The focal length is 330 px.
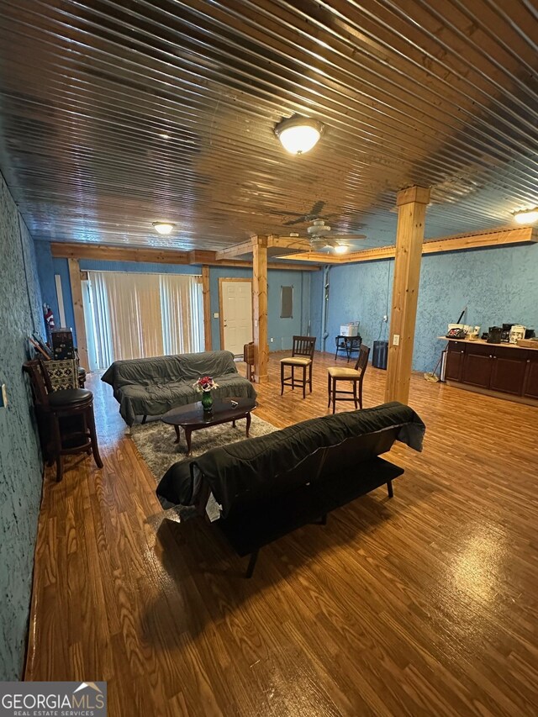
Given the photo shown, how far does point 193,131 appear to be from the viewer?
7.29 feet

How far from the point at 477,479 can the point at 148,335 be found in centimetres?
674

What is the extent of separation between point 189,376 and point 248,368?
1461 millimetres

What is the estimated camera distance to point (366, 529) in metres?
2.32

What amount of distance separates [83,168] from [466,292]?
6406mm

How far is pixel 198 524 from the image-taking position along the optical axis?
2373mm

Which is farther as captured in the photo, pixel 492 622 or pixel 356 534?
pixel 356 534

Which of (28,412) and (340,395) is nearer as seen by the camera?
(28,412)

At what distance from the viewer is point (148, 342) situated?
24.8 ft

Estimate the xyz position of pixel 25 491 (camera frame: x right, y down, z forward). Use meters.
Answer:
(-1.58, 0.86, 2.12)

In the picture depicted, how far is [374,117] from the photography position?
2027 millimetres

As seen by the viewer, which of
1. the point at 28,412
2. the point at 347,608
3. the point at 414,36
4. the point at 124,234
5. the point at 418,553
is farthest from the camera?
the point at 124,234

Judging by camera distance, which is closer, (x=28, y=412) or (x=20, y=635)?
(x=20, y=635)

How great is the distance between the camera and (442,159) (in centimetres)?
265

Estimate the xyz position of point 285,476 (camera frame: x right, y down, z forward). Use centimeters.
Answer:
(10, 69, 192)

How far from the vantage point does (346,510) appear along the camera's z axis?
2.54 metres

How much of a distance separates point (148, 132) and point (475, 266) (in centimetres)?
605

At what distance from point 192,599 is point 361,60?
2.88 meters

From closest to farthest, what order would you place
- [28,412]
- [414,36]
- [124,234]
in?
[414,36]
[28,412]
[124,234]

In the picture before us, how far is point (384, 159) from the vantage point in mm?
2637

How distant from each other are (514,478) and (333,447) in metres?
2.18

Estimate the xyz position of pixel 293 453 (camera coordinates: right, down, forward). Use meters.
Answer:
(0.14, 0.53, 1.81)

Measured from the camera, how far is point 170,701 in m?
1.32
